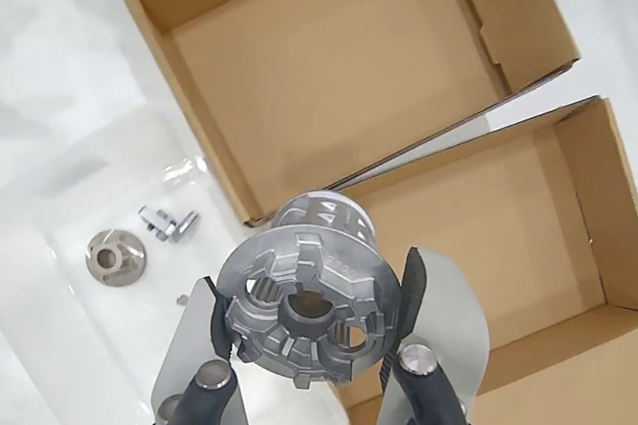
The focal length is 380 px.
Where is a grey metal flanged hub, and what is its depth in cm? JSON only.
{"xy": [311, 292], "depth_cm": 11.3}
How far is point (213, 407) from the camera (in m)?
0.082
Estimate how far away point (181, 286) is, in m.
0.372
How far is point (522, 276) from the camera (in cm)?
38.9
